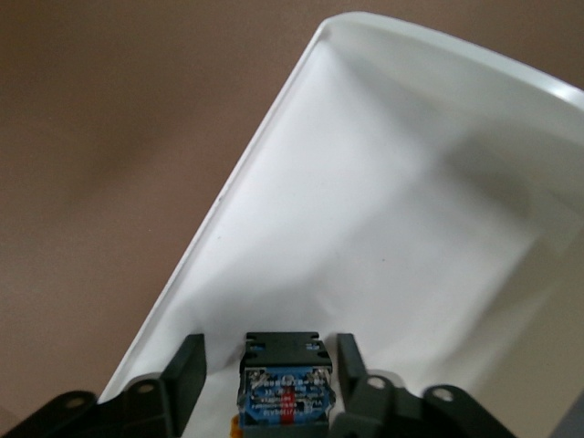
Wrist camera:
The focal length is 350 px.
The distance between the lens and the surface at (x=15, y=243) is 343 mm.
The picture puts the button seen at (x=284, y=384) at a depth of 132 mm.
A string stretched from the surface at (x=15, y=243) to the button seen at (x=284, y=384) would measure 345 mm.
